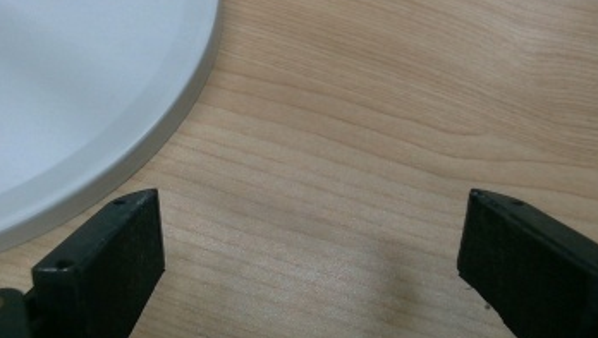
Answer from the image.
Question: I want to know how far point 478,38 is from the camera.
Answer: Somewhere near 6.2 in.

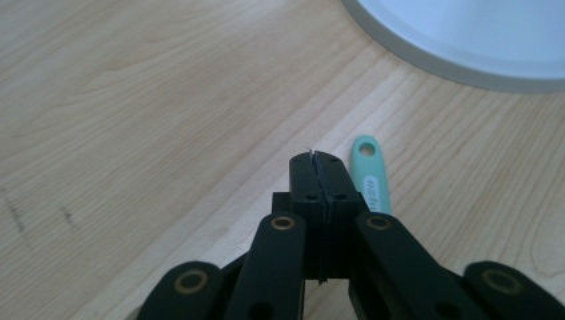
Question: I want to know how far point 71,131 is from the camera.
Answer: Somewhere near 6.4 in.

